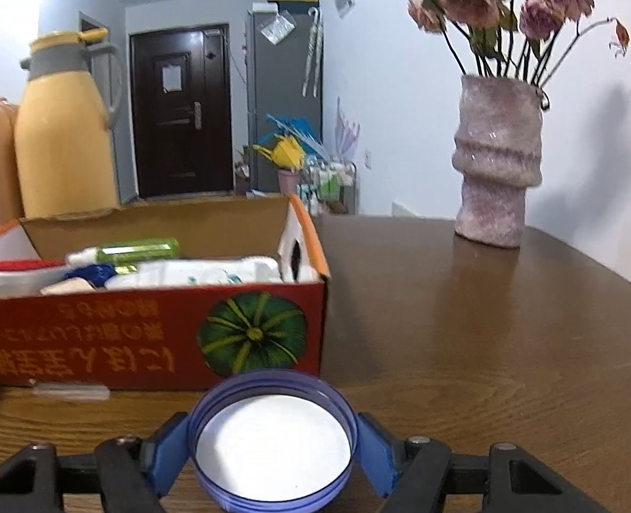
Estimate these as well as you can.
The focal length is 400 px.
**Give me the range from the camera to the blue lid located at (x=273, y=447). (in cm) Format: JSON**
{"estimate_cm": 12.6}

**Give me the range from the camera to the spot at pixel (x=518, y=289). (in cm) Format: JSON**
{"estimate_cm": 39.5}

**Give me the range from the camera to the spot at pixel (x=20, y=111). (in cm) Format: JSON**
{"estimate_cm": 40.6}

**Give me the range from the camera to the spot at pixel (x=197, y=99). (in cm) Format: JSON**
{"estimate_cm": 423.2}

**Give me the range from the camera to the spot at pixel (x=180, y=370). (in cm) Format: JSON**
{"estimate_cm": 21.0}

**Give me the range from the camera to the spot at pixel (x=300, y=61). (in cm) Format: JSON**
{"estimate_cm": 279.8}

